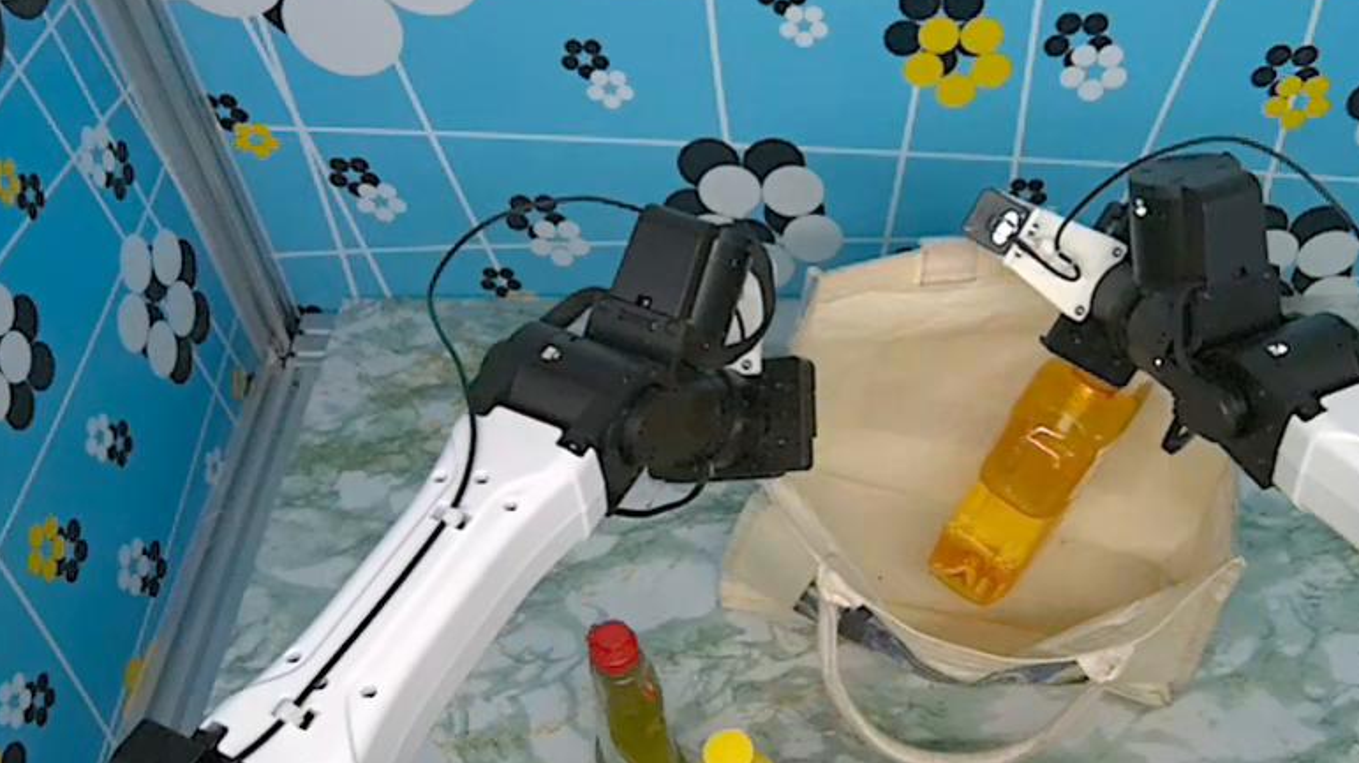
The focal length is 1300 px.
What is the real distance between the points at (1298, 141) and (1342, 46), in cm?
9.8
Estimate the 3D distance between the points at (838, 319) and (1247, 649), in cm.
42.2
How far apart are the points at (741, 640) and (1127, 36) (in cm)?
57.4
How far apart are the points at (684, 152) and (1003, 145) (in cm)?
27.8
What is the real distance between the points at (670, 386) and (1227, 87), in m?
0.691
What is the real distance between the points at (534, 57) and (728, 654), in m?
0.508
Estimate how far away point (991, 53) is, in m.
1.059
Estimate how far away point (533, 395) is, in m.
0.565
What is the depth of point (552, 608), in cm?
103.6
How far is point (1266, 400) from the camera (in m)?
0.610
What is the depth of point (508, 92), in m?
1.085
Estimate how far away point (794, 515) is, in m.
0.786
